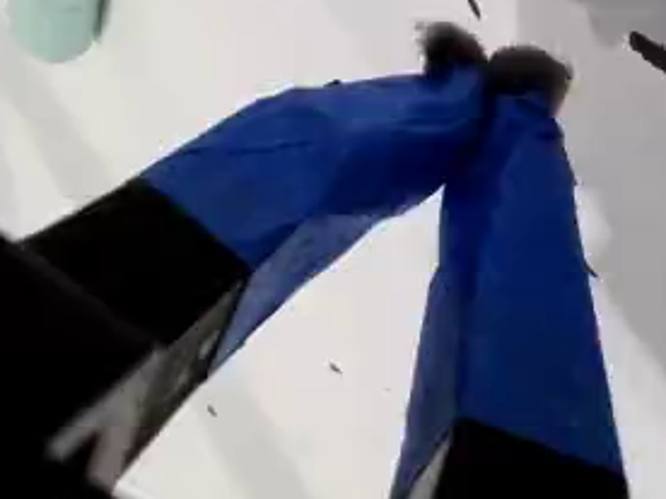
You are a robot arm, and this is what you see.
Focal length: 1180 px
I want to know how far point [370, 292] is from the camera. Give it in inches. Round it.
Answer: The depth is 10 in.
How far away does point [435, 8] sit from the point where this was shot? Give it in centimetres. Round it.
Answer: Roughly 21 cm from the viewpoint.
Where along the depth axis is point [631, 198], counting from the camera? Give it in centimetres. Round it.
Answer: The camera is 19 cm from point [631, 198].
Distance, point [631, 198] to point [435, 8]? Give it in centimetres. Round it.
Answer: Estimated: 5 cm.
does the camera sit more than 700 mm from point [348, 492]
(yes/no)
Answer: No.
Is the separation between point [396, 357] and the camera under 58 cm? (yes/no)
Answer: Yes.
